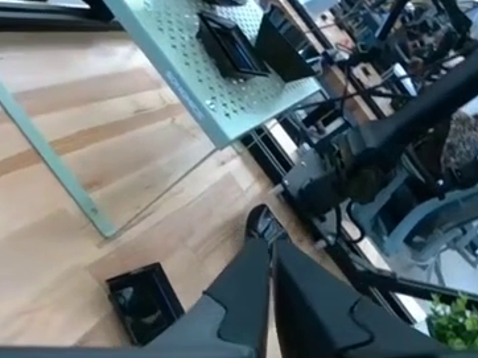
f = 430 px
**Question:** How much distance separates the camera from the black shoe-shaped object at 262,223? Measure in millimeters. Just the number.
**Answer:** 540

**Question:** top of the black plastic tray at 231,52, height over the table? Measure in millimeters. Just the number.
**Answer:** 171

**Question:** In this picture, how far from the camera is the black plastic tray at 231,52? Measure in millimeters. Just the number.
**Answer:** 349

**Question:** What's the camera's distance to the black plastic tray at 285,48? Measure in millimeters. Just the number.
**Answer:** 459

